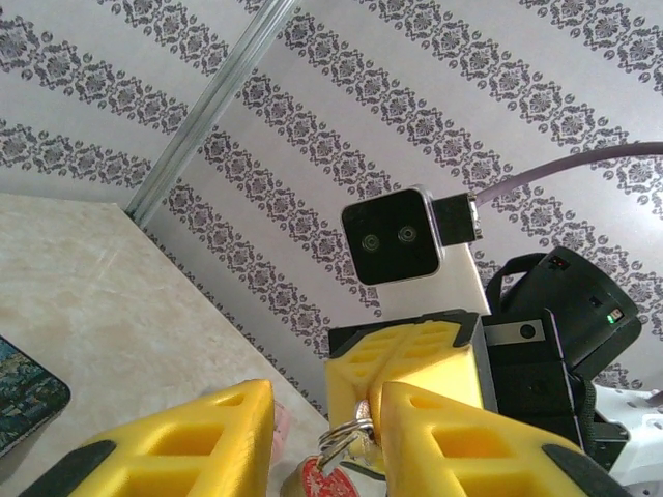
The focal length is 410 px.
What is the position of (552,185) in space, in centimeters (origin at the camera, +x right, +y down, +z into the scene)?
(35.8, -10.4, 63.6)

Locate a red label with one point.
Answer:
[329,480]

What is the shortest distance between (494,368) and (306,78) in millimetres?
700

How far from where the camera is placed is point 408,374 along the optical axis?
115 millimetres

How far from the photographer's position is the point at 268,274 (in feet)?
2.582

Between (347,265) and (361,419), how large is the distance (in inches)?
24.94

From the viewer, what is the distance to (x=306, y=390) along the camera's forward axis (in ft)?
2.512

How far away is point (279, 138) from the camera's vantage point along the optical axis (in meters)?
0.776

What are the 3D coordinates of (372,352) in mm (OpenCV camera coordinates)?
(17, 35, 141)

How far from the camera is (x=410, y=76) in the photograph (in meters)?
0.697

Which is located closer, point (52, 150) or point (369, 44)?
point (52, 150)

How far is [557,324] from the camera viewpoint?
224 mm

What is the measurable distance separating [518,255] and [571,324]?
0.467m

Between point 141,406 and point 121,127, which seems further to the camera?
point 121,127

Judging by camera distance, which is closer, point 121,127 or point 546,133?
point 546,133

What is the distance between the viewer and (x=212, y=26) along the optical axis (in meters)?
0.695

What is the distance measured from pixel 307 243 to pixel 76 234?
0.379m

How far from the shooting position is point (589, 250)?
0.622 metres
